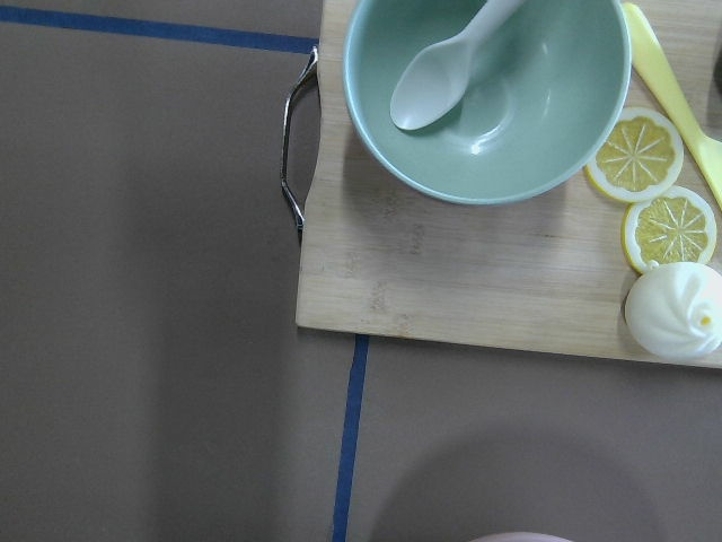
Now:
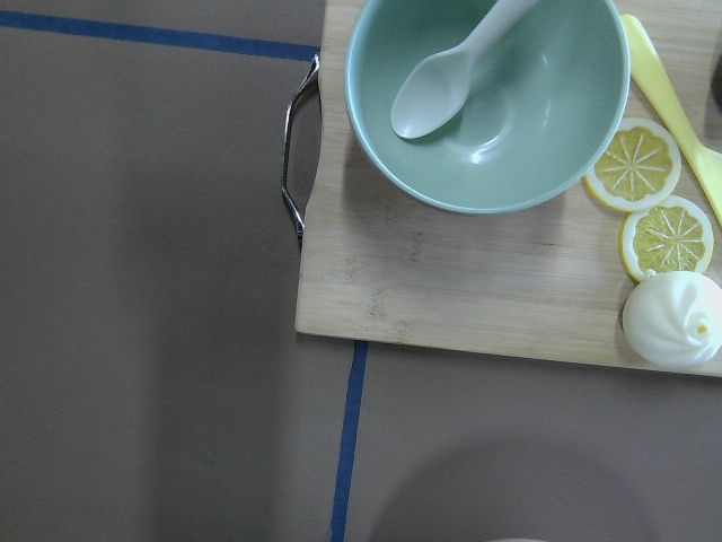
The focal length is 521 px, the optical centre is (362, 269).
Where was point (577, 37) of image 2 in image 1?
[577, 26]
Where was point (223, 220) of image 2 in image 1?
[223, 214]
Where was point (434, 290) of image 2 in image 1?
[435, 283]
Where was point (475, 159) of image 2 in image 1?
[475, 150]
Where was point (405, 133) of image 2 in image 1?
[404, 125]
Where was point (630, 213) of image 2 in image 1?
[632, 204]
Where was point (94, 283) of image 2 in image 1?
[93, 279]
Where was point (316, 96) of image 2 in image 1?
[315, 88]
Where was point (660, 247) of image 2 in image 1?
[663, 238]
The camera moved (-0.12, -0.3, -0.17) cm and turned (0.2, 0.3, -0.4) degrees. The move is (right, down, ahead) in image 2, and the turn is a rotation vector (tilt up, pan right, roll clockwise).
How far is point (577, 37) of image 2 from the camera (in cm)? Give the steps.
In image 1: (577, 26)
Lens distortion: small
With the camera's turn undone = (577, 26) rotated by (-0.2, -0.3, 0.4) degrees = (575, 30)
Parallax in y = 30 − 37 = -7 px, too small to triangulate
Estimated depth ≈ 27.5 cm
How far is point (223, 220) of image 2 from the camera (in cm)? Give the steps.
In image 1: (223, 214)
Lens distortion: small
With the camera's turn undone = (223, 214) rotated by (-0.2, -0.3, 0.4) degrees = (221, 215)
Parallax in y = 215 − 220 = -5 px, too small to triangulate
Estimated depth ≈ 33.8 cm
